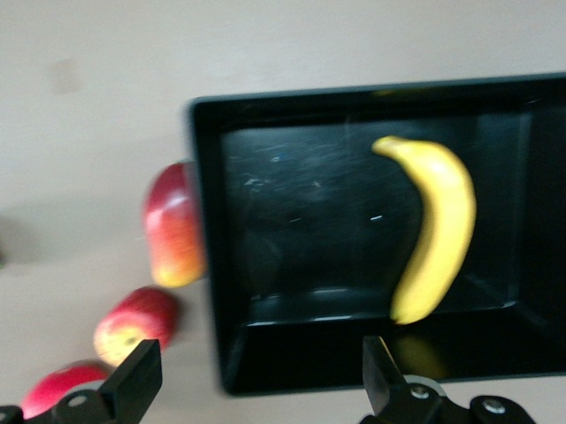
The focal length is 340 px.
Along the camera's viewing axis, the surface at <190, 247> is 30.7 cm out.
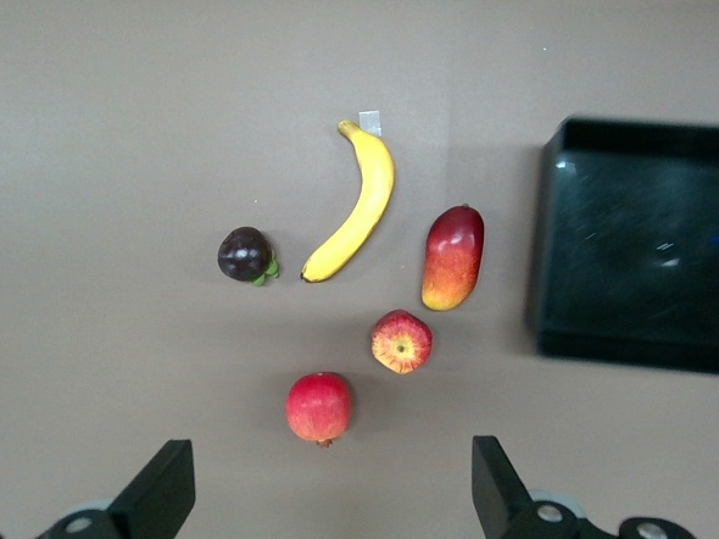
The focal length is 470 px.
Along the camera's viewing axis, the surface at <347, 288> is 57.5 cm out.
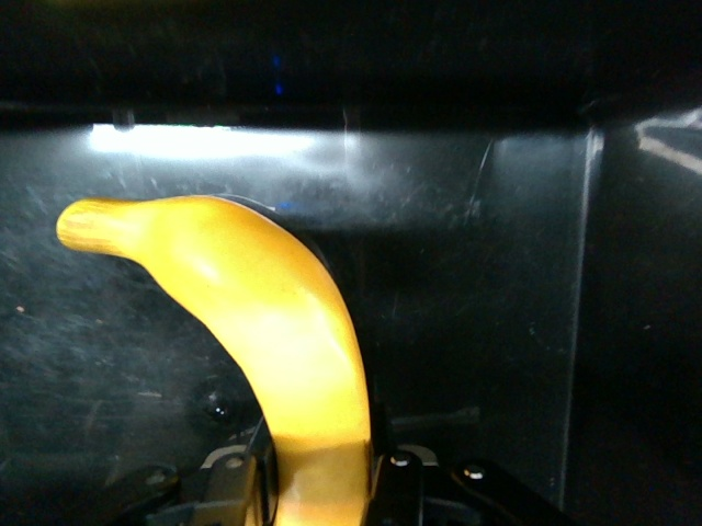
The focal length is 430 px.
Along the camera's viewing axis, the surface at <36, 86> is 12.2 cm out.
